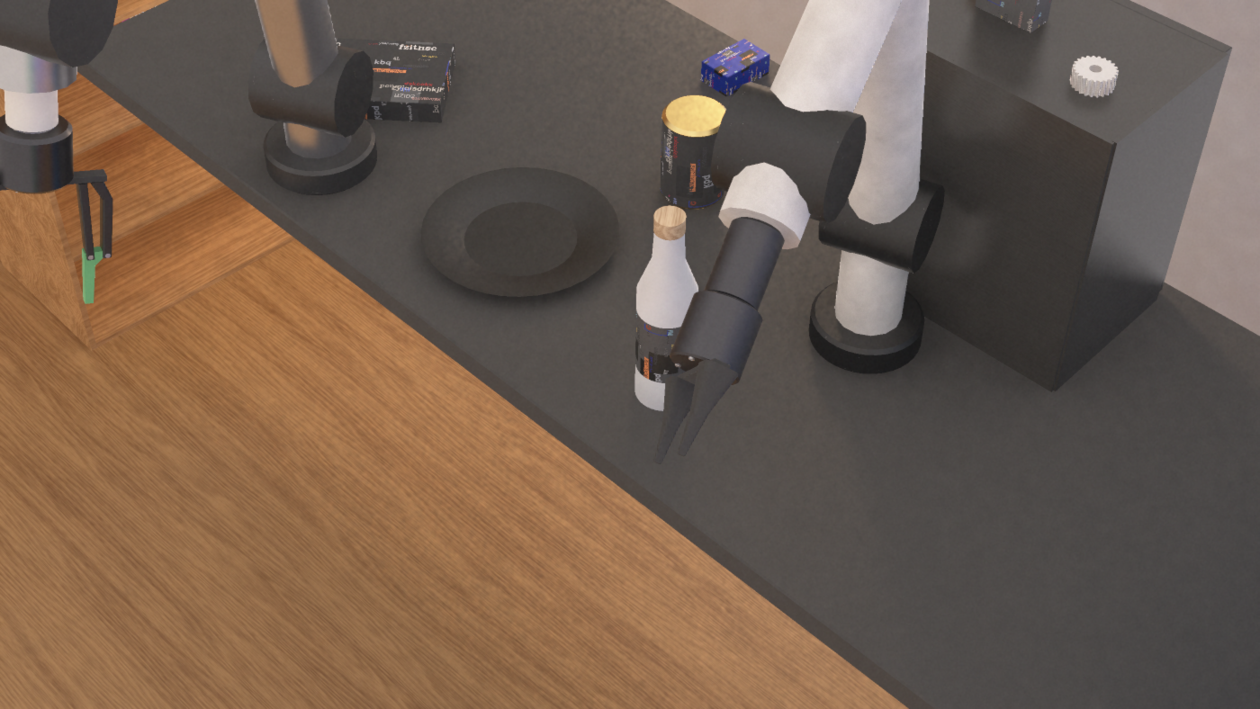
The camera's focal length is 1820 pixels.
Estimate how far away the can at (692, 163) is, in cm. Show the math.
Physical size ≈ 12.7 cm
Endpoints: (691, 209), (694, 95)
Size in the image = √((694 - 691)² + (209 - 95)²) = 114 px
Depth = focal length × physical size / size in the image = 1820 × 12.7 / 114 = 202.8 cm
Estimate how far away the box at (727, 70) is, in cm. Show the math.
Physical size ≈ 8.2 cm
Endpoints: (706, 83), (763, 51)
Size in the image = √((763 - 706)² + (83 - 51)²) = 65 px
Depth = focal length × physical size / size in the image = 1820 × 8.2 / 65 = 229.6 cm
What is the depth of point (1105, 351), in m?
1.900
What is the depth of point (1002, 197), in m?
1.765
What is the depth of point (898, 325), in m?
1.875
